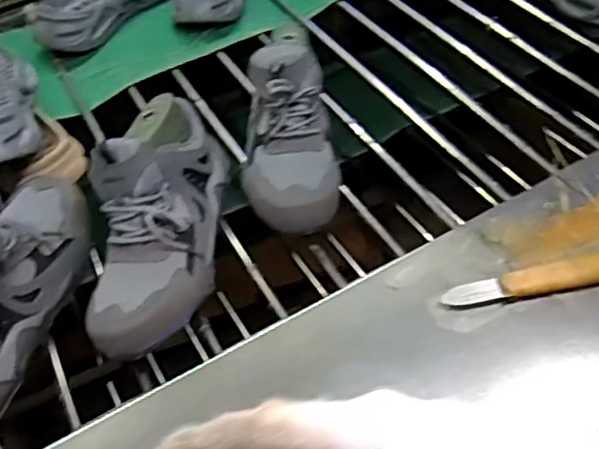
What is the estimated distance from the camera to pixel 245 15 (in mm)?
1023

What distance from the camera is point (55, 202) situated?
26.12 inches

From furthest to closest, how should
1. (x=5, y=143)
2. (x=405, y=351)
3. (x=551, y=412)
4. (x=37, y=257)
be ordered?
(x=5, y=143) > (x=37, y=257) > (x=405, y=351) > (x=551, y=412)

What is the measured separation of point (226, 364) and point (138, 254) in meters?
0.142

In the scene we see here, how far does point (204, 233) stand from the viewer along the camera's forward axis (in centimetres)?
63.9

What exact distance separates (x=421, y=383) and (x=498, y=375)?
0.208 feet

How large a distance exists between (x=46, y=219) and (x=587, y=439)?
21.48 inches

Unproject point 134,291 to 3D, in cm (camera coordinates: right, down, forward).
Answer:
(-15.1, 6.2, 58.5)

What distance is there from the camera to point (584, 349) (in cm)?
52.2

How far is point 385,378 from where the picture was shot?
52.1 centimetres

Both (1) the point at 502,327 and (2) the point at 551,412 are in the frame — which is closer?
(2) the point at 551,412

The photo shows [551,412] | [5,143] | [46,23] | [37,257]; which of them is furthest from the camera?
[46,23]

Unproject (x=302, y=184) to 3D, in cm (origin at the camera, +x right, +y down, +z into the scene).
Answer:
(0.4, -4.1, 66.3)

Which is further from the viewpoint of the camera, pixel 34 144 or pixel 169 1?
pixel 169 1

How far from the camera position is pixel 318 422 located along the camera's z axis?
28.5 centimetres

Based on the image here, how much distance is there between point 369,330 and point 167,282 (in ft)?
0.624

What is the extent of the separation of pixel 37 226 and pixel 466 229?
424mm

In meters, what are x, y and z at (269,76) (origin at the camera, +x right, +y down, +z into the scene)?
(-0.030, -0.150, 0.662)

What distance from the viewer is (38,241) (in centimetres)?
63.2

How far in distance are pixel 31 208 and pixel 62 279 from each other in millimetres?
78

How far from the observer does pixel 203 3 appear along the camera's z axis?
3.165ft

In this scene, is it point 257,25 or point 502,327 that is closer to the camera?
point 502,327

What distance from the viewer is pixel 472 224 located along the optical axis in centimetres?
63.3
